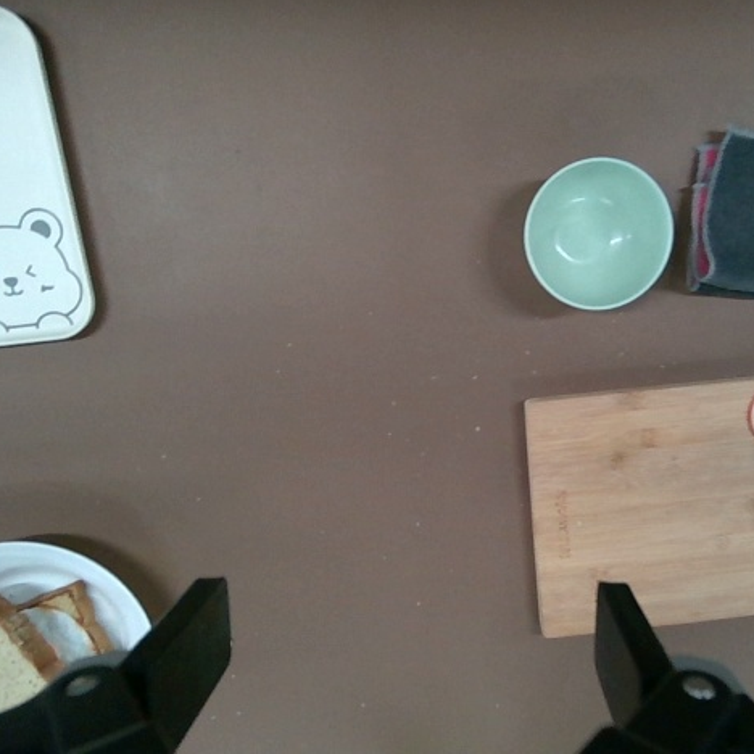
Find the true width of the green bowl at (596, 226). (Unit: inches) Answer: Around 4.6 in, I'd say.
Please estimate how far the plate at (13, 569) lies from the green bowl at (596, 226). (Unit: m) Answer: ~0.610 m
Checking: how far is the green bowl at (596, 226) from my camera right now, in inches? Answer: It's roughly 21.0 in from the lens.
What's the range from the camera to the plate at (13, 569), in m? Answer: Depth: 0.567 m.
